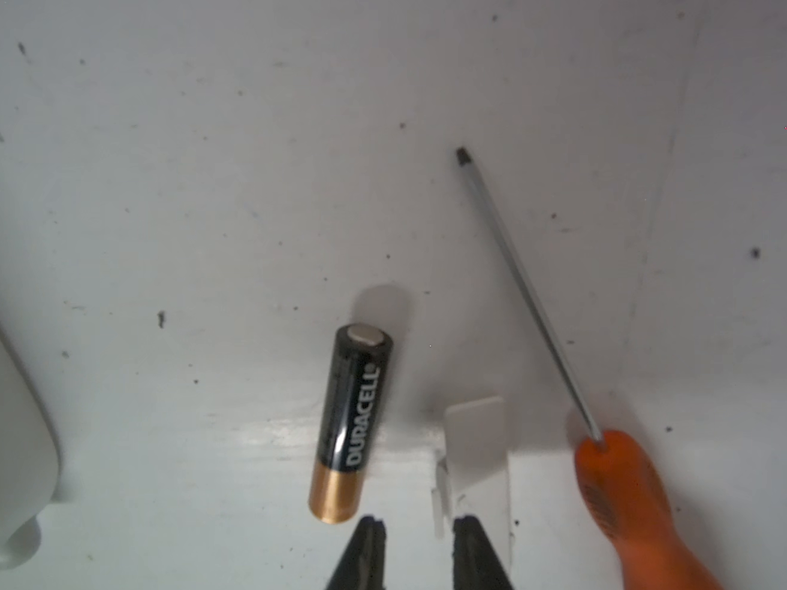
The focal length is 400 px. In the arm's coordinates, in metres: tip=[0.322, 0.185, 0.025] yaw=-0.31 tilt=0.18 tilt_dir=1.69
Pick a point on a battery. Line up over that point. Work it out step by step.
Battery: pixel (349, 424)
Spot straight below the gripper: (419, 468)
Error right in the picture: about -0.016 m
Error up in the picture: about 0.022 m
Picture right, in the arm's axes = (cos(yaw), sin(yaw)) = (cos(-0.31), sin(-0.31)) = (0.952, -0.305)
Picture up, in the arm's axes = (-sin(yaw), cos(yaw)) = (0.305, 0.952)
Move = error right * picture right + error up * picture up = -0.016 * (0.952, -0.305) + 0.022 * (0.305, 0.952) = (-0.009, 0.026) m
New position = tip + move = (0.322, 0.185) + (-0.009, 0.026) = (0.313, 0.211) m
Distance to move = sqrt((-0.009)^2 + 0.026^2) = 0.028 m
Already lined up (within 0.02 m)? 0.028 >= 0.02, so no
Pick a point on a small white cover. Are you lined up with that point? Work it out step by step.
Small white cover: pixel (480, 457)
Spot straight below the gripper: (419, 468)
Error right in the picture: about 0.018 m
Error up in the picture: about 0.005 m
Picture right, in the arm's axes = (cos(yaw), sin(yaw)) = (cos(-0.31), sin(-0.31)) = (0.952, -0.305)
Picture up, in the arm's axes = (-sin(yaw), cos(yaw)) = (0.305, 0.952)
Move = error right * picture right + error up * picture up = 0.018 * (0.952, -0.305) + 0.005 * (0.305, 0.952) = (0.019, -0.001) m
New position = tip + move = (0.322, 0.185) + (0.019, -0.001) = (0.341, 0.184) m
Distance to move = sqrt(0.019^2 + (-0.001)^2) = 0.019 m
Lined up (within 0.02 m)? 0.019 < 0.02, so yes
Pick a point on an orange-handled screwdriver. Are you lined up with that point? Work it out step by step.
Orange-handled screwdriver: pixel (641, 511)
Spot straight below the gripper: (419, 468)
Error right in the picture: about 0.054 m
Error up in the picture: about 0.006 m (as if seen from straight overhead; perspective puts the point's pixel below the landing spot)
Picture right, in the arm's axes = (cos(yaw), sin(yaw)) = (cos(-0.31), sin(-0.31)) = (0.952, -0.305)
Picture up, in the arm's axes = (-sin(yaw), cos(yaw)) = (0.305, 0.952)
Move = error right * picture right + error up * picture up = 0.054 * (0.952, -0.305) + 0.006 * (0.305, 0.952) = (0.053, -0.011) m
New position = tip + move = (0.322, 0.185) + (0.053, -0.011) = (0.375, 0.174) m
Distance to move = sqrt(0.053^2 + (-0.011)^2) = 0.054 m
Lined up (within 0.02 m)? 0.054 >= 0.02, so no
